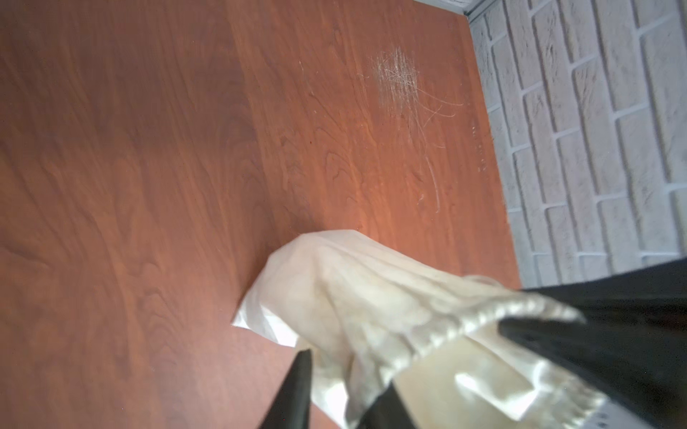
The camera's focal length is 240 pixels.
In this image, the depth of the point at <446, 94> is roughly 21.6 in.
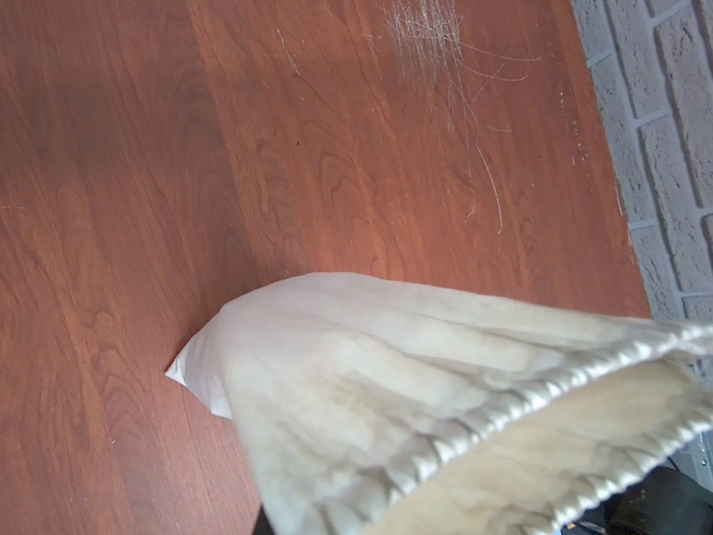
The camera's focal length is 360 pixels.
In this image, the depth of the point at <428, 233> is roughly 18.6 in.
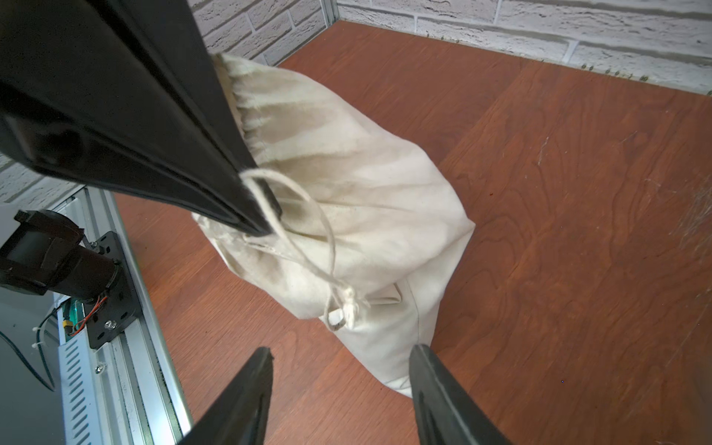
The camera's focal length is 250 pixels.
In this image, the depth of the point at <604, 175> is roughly 12.1 in.
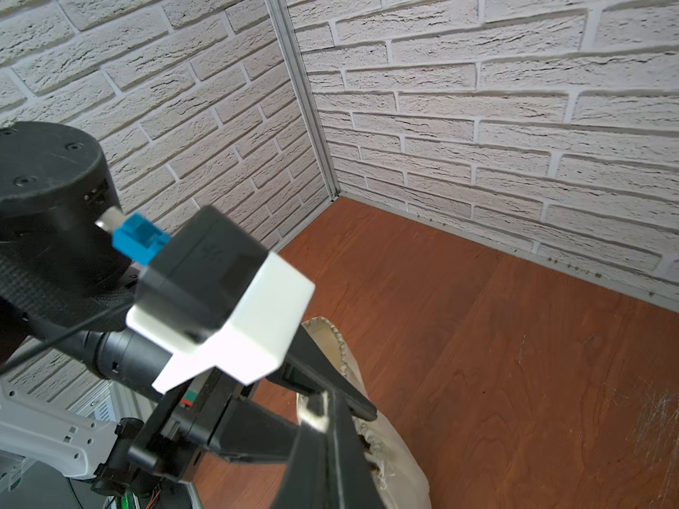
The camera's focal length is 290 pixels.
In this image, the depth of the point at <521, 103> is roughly 18.7 in.
